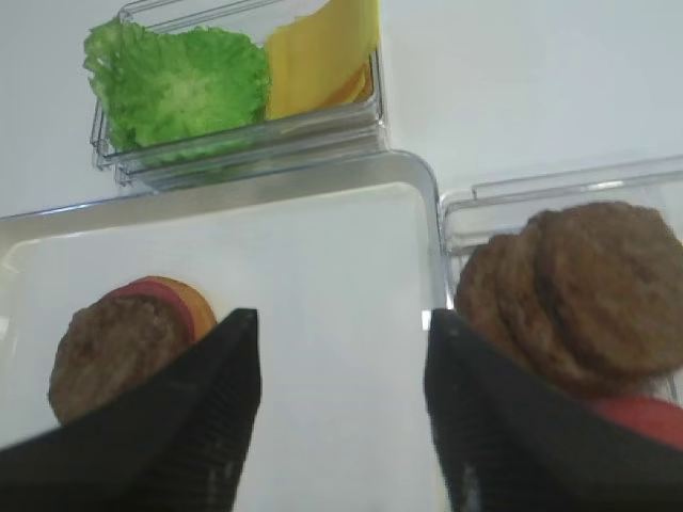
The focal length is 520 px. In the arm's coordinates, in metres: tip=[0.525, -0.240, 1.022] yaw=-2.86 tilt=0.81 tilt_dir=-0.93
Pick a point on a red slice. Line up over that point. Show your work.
Red slice: pixel (653, 418)
Where the gripper would land: (459, 402)
Error right in the picture ≈ 0.092 m
Error up in the picture ≈ -0.010 m
Picture right, in the arm's axes = (cos(yaw), sin(yaw)) = (cos(-2.86), sin(-2.86)) = (-0.961, -0.278)
Picture up, in the arm's axes = (-sin(yaw), cos(yaw)) = (0.278, -0.961)
Move = error right × picture right + error up × picture up = 0.092 × (-0.961, -0.278) + (-0.010) × (0.278, -0.961) = (-0.091, -0.016) m
Goal = tip + move = (0.525, -0.240) + (-0.091, -0.016) = (0.434, -0.256) m
Distance to move = √((-0.091)² + (-0.016)²) = 0.092 m
Lined up before the move (within 0.02 m)? 0.092 ≥ 0.02, so no
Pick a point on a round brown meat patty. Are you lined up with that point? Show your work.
Round brown meat patty: pixel (120, 340)
Where the gripper would land: (459, 402)
Error right in the picture ≈ -0.197 m
Error up in the picture ≈ 0.036 m
Picture right, in the arm's axes = (cos(yaw), sin(yaw)) = (cos(-2.86), sin(-2.86)) = (-0.961, -0.278)
Picture up, in the arm's axes = (-sin(yaw), cos(yaw)) = (0.278, -0.961)
Move = error right × picture right + error up × picture up = -0.197 × (-0.961, -0.278) + 0.036 × (0.278, -0.961) = (0.199, 0.020) m
Goal = tip + move = (0.525, -0.240) + (0.199, 0.020) = (0.724, -0.220) m
Distance to move = √(0.199² + 0.020²) = 0.200 m
Lined up (within 0.02 m)? 0.200 ≥ 0.02, so no
